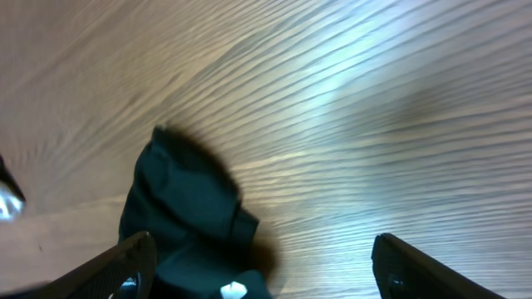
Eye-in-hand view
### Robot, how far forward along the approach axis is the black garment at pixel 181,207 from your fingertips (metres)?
0.191 metres

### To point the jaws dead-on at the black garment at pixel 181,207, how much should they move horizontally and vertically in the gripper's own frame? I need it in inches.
Left 3.9 inches and down 5.0 inches

